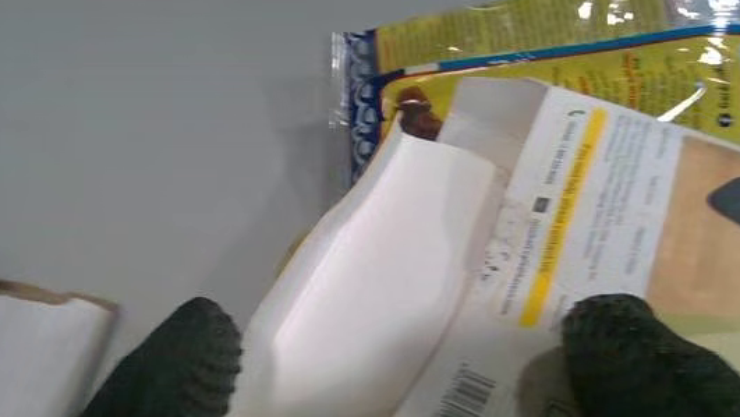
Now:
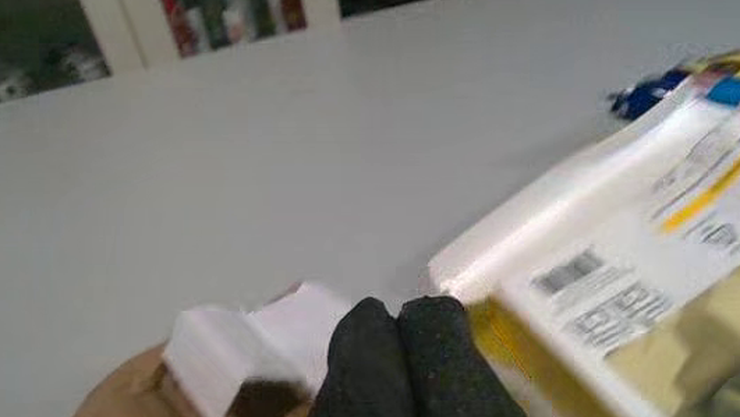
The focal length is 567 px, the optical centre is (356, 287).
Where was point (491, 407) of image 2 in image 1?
on the gripper
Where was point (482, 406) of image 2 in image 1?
on the gripper
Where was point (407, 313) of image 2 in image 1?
on the gripper
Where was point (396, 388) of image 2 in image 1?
on the gripper
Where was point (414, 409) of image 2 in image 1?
on the gripper
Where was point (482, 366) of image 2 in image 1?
on the gripper
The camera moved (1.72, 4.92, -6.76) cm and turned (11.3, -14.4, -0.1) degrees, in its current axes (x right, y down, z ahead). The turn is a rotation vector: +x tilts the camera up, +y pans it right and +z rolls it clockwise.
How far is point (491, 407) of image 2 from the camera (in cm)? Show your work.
In image 1: it moves with the camera, so can't triangulate
Estimated depth ≈ 6.5 cm
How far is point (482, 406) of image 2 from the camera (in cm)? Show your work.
In image 1: it moves with the camera, so can't triangulate
Estimated depth ≈ 6.5 cm
